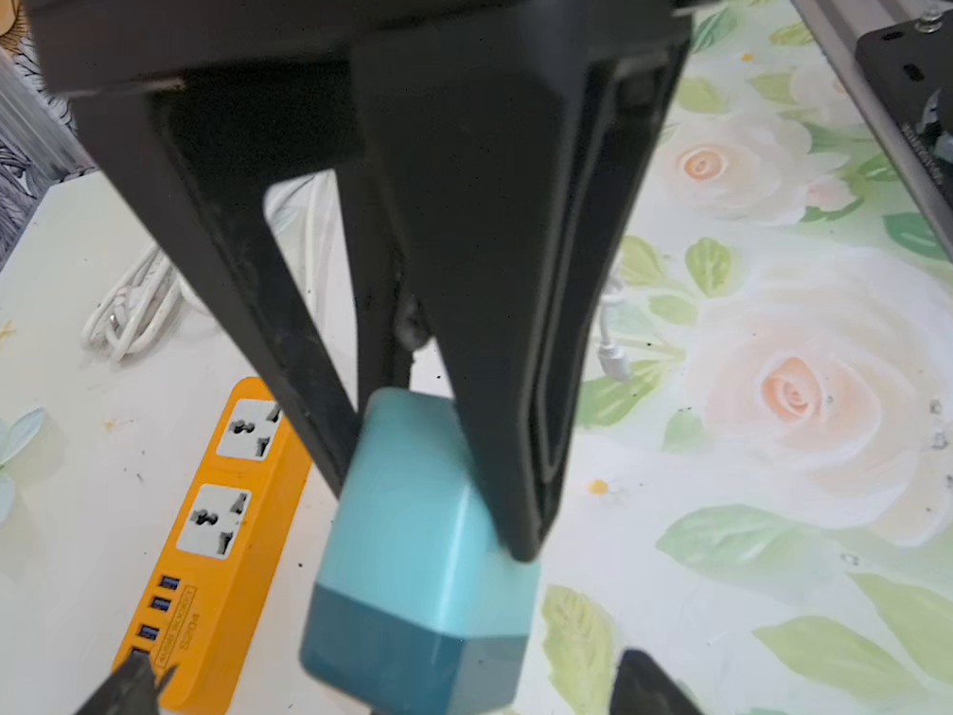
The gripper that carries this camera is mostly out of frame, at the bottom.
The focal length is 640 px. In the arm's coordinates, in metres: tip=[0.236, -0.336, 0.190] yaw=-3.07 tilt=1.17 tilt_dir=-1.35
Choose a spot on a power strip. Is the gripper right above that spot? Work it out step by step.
Power strip: pixel (193, 624)
Going straight down, the gripper lands at: (393, 692)
Gap right in the picture ~ -0.157 m
Gap up in the picture ~ 0.067 m
Picture right, in the arm's axes = (cos(yaw), sin(yaw)) = (cos(-3.07), sin(-3.07)) = (-0.997, -0.072)
Picture up, in the arm's axes = (-sin(yaw), cos(yaw)) = (0.072, -0.997)
Move = gap right * picture right + gap up * picture up = -0.157 * (-0.997, -0.072) + 0.067 * (0.072, -0.997) = (0.161, -0.055) m
Target = tip + move = (0.236, -0.336) + (0.161, -0.055) = (0.397, -0.391) m
Length of the move = sqrt(0.161**2 + (-0.055)**2) = 0.170 m
Lined up (within 0.02 m)? 0.170 >= 0.02, so no
